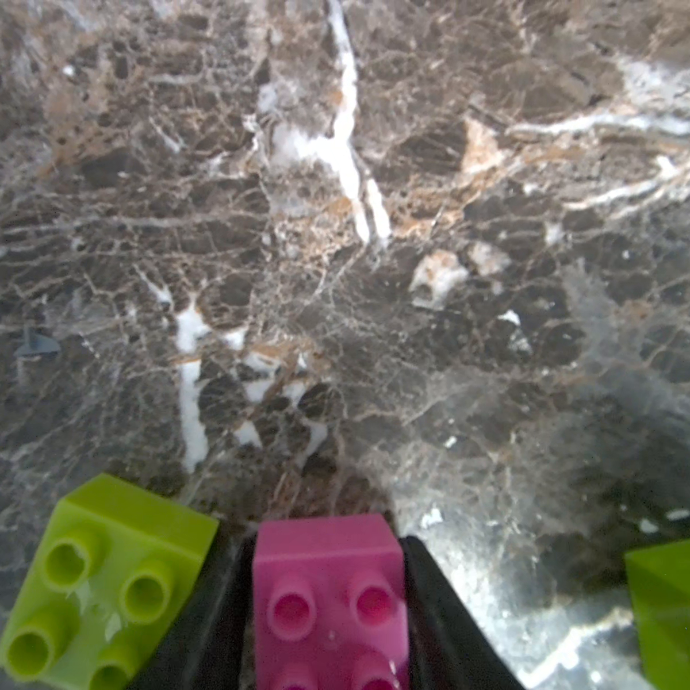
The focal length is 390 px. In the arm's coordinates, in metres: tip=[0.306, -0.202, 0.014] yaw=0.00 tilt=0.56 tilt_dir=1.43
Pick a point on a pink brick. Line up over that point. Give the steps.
Pink brick: at (329, 597)
Spot straight below the gripper: (316, 554)
Offset right in the picture ≈ 0.001 m
Offset up in the picture ≈ 0.000 m
Picture right, in the arm's axes = (cos(yaw), sin(yaw)) = (cos(0.00), sin(0.00)) = (1.000, 0.000)
Picture up, in the arm's axes = (-sin(yaw), cos(yaw)) = (0.000, 1.000)
Move = offset right × picture right + offset up × picture up = 0.001 × (1.000, 0.000) + 0.000 × (0.000, 1.000) = (0.001, 0.000) m
Target = tip + move = (0.306, -0.202) + (0.001, 0.000) = (0.307, -0.202) m
Length of the move = √(0.001² + 0.000²) = 0.001 m
Already lined up (within 0.02 m)? 0.001 < 0.02, so yes
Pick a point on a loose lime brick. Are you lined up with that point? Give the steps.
Loose lime brick: at (103, 586)
Spot straight below the gripper: (316, 554)
Offset right in the picture ≈ -0.043 m
Offset up in the picture ≈ 0.003 m
Picture right, in the arm's axes = (cos(yaw), sin(yaw)) = (cos(0.00), sin(0.00)) = (1.000, 0.000)
Picture up, in the arm's axes = (-sin(yaw), cos(yaw)) = (0.000, 1.000)
Move = offset right × picture right + offset up × picture up = -0.043 × (1.000, 0.000) + 0.003 × (0.000, 1.000) = (-0.043, 0.003) m
Target = tip + move = (0.306, -0.202) + (-0.043, 0.003) = (0.263, -0.199) m
Length of the move = √((-0.043)² + 0.003²) = 0.043 m
Lined up (within 0.02 m)? 0.043 ≥ 0.02, so no
